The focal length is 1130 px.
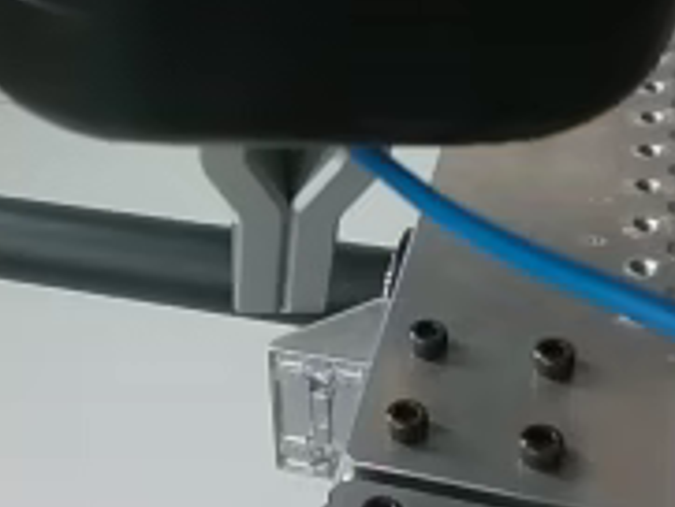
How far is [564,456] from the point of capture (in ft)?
0.877

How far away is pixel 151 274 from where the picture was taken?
0.380m

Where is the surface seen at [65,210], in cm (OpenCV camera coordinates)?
(-9.6, -1.5, 39.4)

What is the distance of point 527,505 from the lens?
25.9 cm

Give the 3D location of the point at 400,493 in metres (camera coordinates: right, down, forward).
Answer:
(0.014, 0.054, 0.258)

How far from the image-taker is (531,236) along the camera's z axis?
1.097ft

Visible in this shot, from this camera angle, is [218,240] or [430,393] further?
[218,240]

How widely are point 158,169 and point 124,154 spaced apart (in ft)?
0.234

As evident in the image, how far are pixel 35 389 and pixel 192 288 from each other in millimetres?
959

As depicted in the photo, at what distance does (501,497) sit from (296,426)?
89mm

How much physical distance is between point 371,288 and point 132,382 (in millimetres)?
966

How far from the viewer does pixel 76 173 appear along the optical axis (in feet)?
5.156

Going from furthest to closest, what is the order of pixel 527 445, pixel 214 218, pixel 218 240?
1. pixel 214 218
2. pixel 218 240
3. pixel 527 445

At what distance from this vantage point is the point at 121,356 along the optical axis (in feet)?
4.333

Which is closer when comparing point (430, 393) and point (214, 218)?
point (430, 393)

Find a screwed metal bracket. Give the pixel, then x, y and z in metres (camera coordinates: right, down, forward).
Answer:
[520, 400], at (0.044, 0.035, 0.282)

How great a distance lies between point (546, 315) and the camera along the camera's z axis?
30.6 cm

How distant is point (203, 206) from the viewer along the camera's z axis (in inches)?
58.96

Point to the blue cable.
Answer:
(632, 296)
